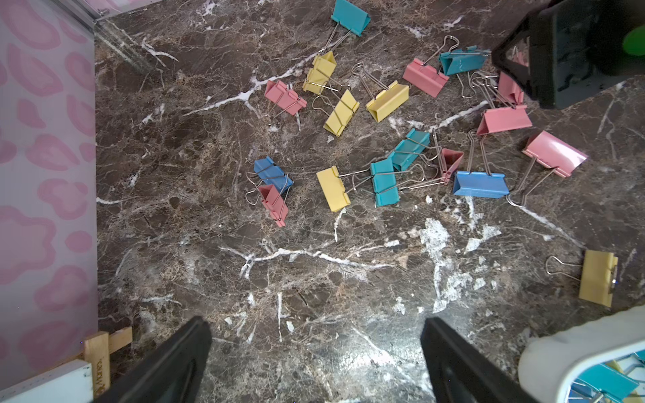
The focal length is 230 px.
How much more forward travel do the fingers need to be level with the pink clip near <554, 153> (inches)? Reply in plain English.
In the pointing direction, the distance still to close between the jaws and the pink clip near <554, 153> is 7.4 in.

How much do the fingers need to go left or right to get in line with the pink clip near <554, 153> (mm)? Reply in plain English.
I need to move sideways to line up with the pink clip near <554, 153>, and the move is 270 mm right.

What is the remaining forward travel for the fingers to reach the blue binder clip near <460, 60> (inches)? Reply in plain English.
Along the gripper's pointing direction, the blue binder clip near <460, 60> lies ahead of the fingertips by 10.1 in.

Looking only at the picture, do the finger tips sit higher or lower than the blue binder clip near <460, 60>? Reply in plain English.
The finger tips are lower in the picture.

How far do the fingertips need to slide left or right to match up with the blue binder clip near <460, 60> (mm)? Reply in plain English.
The lateral move that lines the hand up with the blue binder clip near <460, 60> is 179 mm right.

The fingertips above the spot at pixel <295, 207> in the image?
No.

